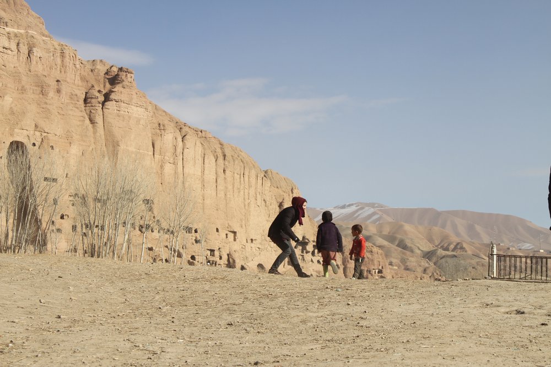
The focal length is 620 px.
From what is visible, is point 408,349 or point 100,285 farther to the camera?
point 100,285

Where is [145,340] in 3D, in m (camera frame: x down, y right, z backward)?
(2.65, -2.19, -10.48)

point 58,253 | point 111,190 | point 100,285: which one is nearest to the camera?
point 100,285

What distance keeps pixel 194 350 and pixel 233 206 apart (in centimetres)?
6989

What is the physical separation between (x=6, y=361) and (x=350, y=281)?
915 centimetres

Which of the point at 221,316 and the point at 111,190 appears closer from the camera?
the point at 221,316

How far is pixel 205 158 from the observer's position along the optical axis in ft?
255

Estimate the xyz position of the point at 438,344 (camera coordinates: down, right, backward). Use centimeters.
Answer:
(240, 243, -927)

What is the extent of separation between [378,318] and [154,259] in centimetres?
5147

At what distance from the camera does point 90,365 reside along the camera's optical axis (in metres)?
8.95

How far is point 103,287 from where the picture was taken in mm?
16266

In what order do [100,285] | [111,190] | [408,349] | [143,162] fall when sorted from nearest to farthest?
[408,349] < [100,285] < [111,190] < [143,162]

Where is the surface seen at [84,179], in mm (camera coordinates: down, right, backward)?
(-317, -14665, -47500)

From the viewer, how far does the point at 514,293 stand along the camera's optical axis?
1360 cm

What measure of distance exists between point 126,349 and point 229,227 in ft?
221

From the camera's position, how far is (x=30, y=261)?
64.5ft

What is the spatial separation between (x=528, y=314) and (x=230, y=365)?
19.5 feet

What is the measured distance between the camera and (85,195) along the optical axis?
47.9 meters

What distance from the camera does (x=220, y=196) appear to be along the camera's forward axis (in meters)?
78.0

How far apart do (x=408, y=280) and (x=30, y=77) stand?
51.8m

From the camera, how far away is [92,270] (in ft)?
61.2

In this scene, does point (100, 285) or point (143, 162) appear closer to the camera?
point (100, 285)

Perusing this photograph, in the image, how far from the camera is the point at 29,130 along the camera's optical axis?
184ft
